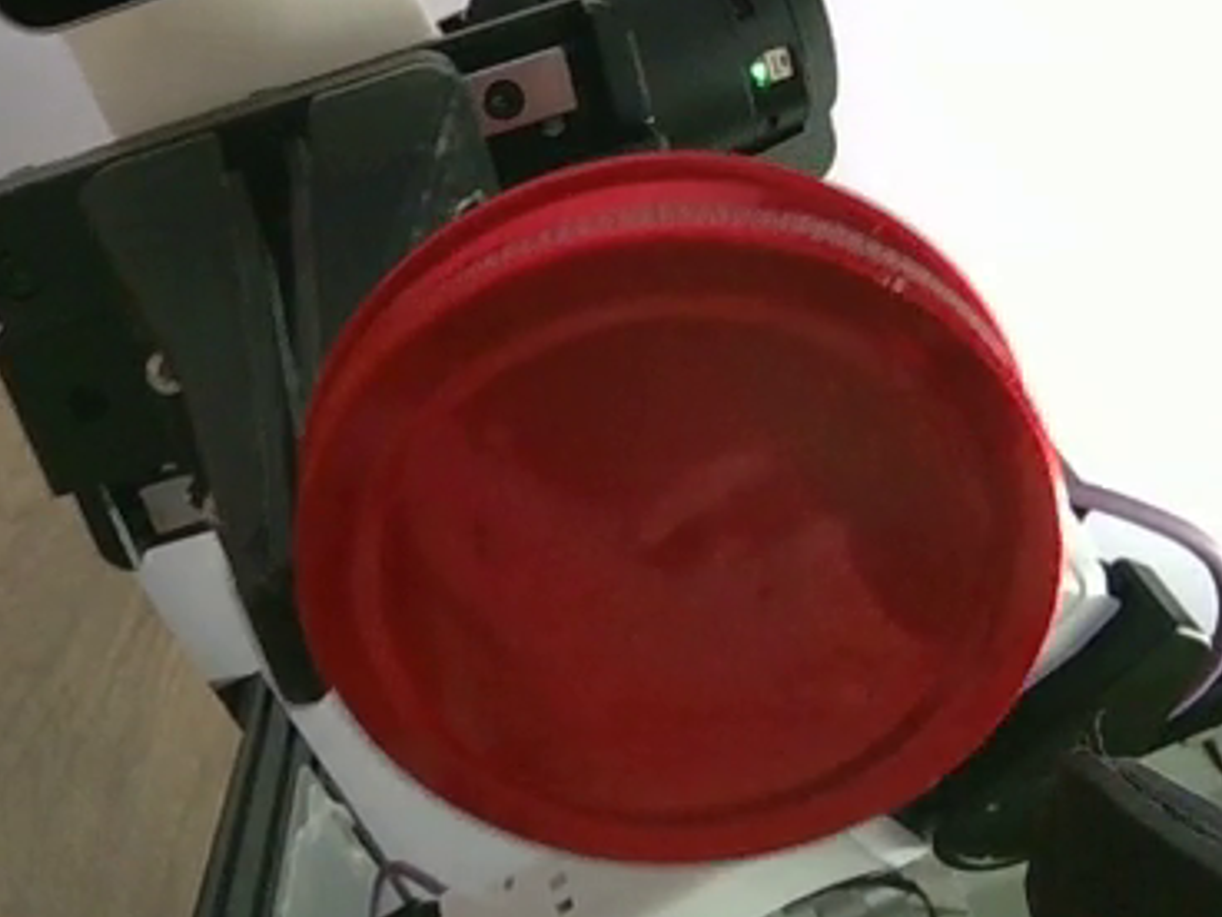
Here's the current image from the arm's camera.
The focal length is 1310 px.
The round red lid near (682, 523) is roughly 0.058 m across.
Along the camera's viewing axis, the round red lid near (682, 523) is 0.105 m out.
